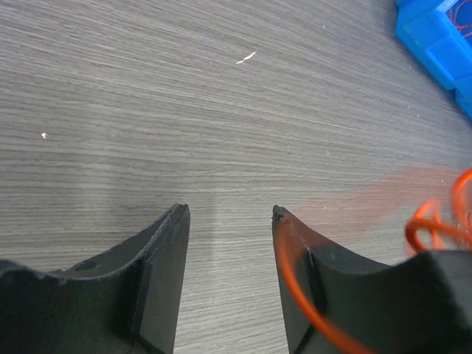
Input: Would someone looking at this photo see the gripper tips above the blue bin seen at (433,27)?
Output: No
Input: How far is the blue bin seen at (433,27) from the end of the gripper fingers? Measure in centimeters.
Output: About 33.8 cm
